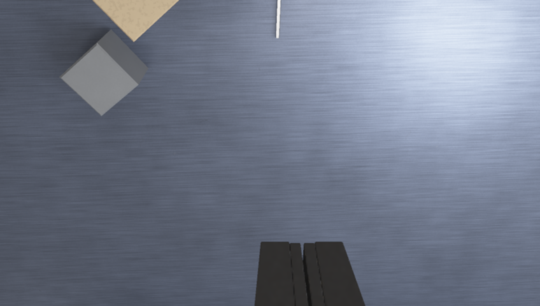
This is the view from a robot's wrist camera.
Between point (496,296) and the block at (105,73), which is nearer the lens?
The block at (105,73).
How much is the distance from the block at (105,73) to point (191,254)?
18 cm.
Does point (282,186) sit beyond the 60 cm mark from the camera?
No.
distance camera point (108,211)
37 cm.
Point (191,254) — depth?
39 cm.
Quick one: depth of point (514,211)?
38 cm.
